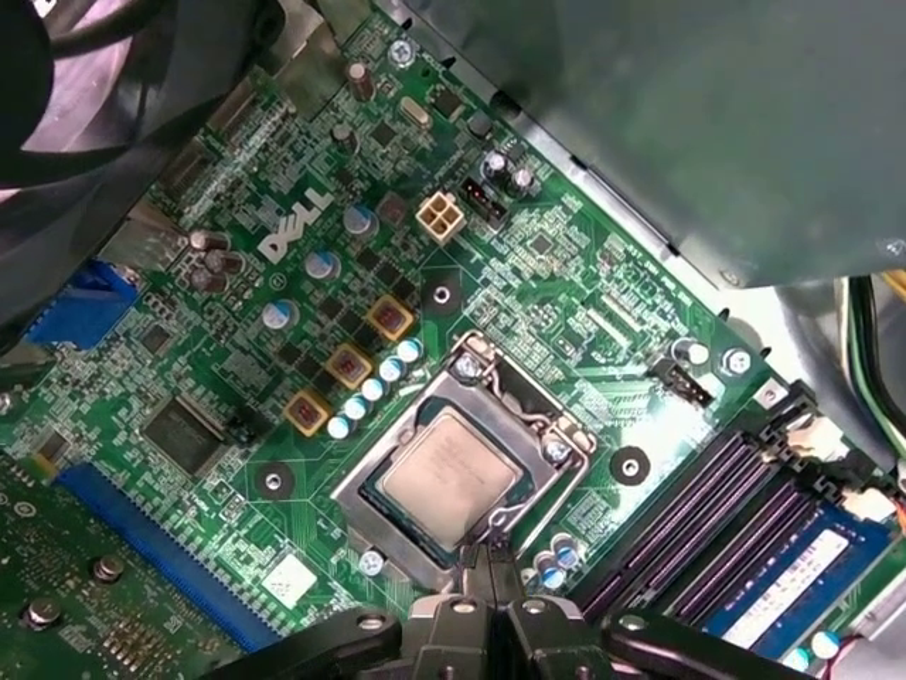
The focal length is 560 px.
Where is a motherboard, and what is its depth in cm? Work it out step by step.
Position in the image: (391, 350)
Edges: (215, 581), (567, 178)
Apparent span = sqrt((567 - 215)^2 + (581 - 178)^2) = 535 px
True span: about 16.1 cm
Distance = focal length * true span / apparent span = 560 * 16.1 / 535 = 16.9 cm
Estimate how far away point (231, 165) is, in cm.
16.6
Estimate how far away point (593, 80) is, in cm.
12.6
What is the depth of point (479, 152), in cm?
16.4
